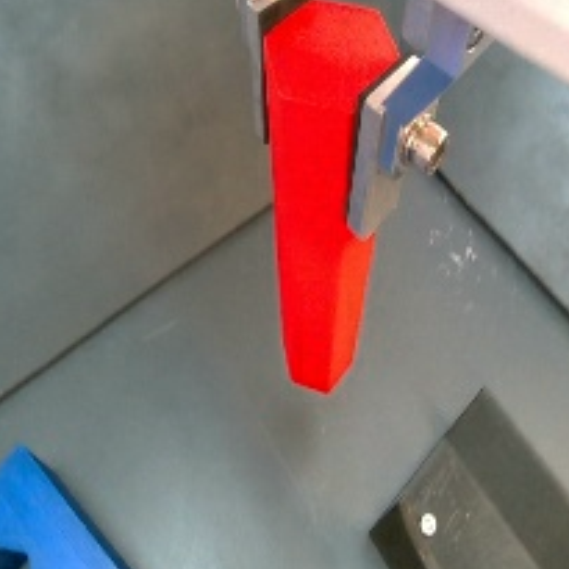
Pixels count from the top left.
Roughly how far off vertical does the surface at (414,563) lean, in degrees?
1 deg.

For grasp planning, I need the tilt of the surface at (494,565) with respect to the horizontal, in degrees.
1 deg.

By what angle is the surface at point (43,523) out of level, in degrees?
1 deg.

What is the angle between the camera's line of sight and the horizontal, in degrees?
60 deg.

